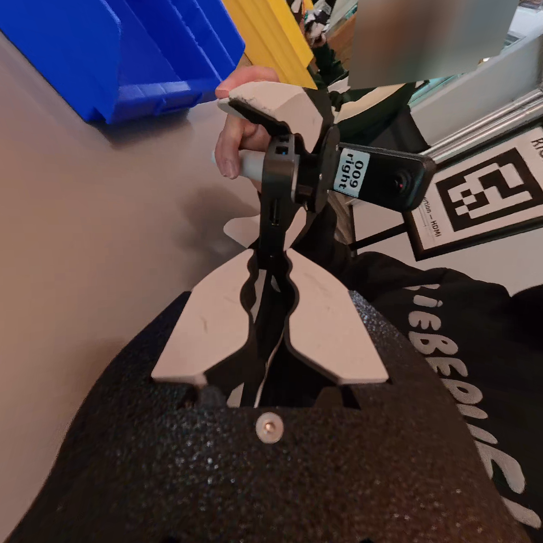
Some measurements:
Which of pixel x=361, y=309 and pixel x=499, y=242 is at the greater distance from the camera? pixel x=499, y=242
Please report the distance between the lens and pixel x=90, y=58. Give it in m. 0.167
Need depth of pixel x=5, y=422 from the camera. Give it in m. 0.129
Tell me if pixel x=286, y=373 is nearer to the camera than 0.43 metres. Yep.
How far back from the lens is pixel x=127, y=35, in m? 0.278
Find the distance between pixel x=266, y=276 and the camera. Give it in m. 0.355
